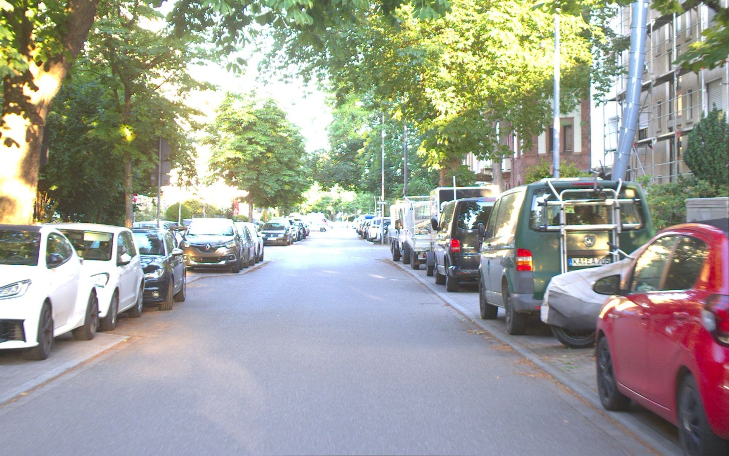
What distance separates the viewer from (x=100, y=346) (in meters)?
15.6

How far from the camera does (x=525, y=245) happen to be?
1630 centimetres

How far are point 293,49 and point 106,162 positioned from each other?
23.8 ft

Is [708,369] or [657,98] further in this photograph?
[657,98]

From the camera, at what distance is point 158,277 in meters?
21.4

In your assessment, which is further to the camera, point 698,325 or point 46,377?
point 46,377

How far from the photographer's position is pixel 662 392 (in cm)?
842

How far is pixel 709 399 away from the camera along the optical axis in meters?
7.31

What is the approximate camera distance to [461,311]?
71.3ft

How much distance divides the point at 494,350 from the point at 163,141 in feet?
71.4

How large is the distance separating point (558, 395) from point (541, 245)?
5061 millimetres

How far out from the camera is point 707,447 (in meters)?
7.40

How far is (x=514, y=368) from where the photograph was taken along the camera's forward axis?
43.5 ft

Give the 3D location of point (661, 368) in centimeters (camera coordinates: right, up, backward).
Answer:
(193, -92, -838)

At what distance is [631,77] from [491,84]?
35.6 feet

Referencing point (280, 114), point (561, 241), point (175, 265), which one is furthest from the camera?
point (280, 114)

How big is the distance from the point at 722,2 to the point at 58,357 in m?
7.88

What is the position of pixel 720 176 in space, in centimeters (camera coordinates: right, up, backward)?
(945, 124, -3428)

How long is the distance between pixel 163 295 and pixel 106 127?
469 inches

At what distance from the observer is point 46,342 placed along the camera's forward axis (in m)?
13.7

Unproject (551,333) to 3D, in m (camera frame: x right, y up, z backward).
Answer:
(2.45, -1.42, -16.85)

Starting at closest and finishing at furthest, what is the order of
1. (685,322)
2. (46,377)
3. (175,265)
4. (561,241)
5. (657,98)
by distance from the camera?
(685,322) → (46,377) → (561,241) → (175,265) → (657,98)

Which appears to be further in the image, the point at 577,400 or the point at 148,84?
the point at 148,84
